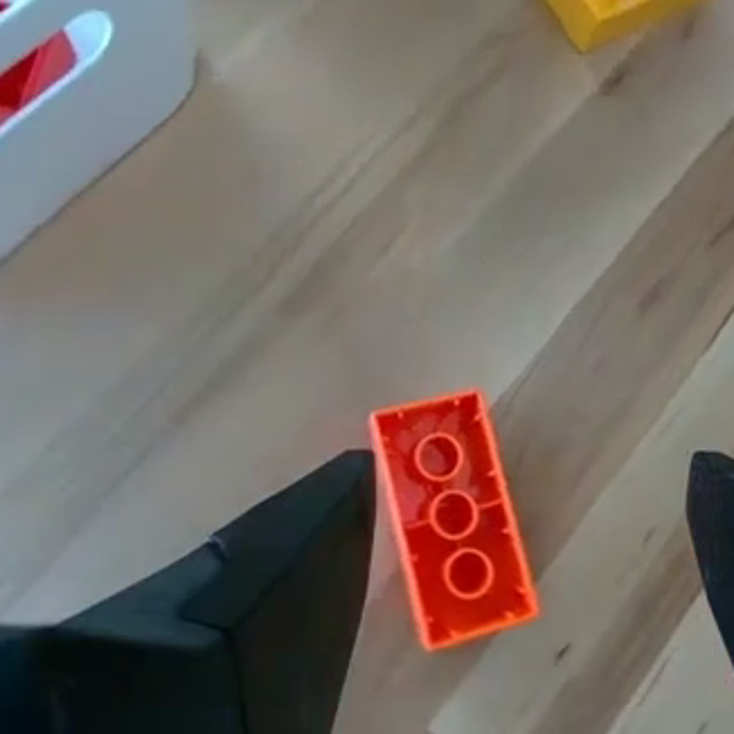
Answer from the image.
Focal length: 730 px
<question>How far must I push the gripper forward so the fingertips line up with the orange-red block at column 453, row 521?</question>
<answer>Still 7.5 centimeters.</answer>
